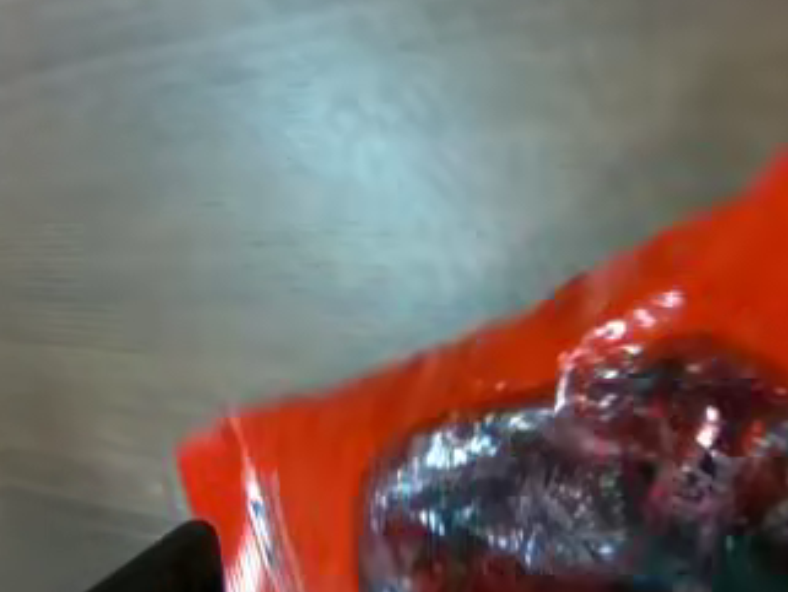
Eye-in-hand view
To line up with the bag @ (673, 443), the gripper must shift right.
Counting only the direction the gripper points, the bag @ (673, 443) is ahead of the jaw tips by 0.02 meters.
